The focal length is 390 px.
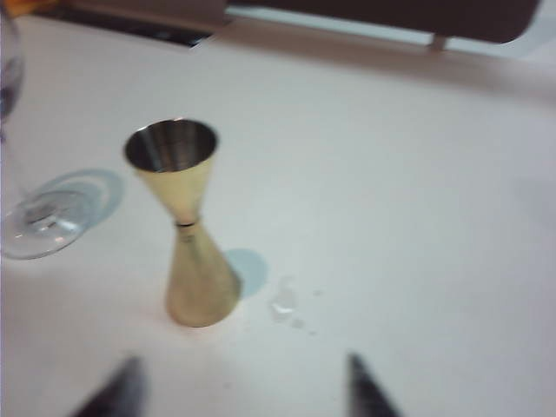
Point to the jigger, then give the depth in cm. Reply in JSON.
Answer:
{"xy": [187, 229], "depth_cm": 21.8}

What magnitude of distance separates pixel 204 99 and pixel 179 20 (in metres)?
0.264

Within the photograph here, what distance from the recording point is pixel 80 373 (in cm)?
23.3

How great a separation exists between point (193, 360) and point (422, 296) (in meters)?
0.154

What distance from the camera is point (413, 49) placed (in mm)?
544

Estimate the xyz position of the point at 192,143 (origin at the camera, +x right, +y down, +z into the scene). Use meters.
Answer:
(-0.046, -0.032, 0.199)

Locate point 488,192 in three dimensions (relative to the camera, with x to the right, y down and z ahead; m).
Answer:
(0.175, -0.013, 0.338)

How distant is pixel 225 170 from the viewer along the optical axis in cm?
36.6

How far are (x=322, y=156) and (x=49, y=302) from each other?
0.251 metres

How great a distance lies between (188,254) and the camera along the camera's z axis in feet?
0.755

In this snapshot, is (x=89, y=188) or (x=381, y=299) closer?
(x=381, y=299)

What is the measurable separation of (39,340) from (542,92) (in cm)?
54.3

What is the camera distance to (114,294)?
10.69 inches

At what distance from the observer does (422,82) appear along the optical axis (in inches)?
18.86

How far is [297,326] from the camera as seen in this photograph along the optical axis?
0.829ft

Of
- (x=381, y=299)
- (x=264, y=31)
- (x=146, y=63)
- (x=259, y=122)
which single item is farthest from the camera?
(x=264, y=31)

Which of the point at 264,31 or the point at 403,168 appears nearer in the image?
the point at 403,168

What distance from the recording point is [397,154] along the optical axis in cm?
37.9
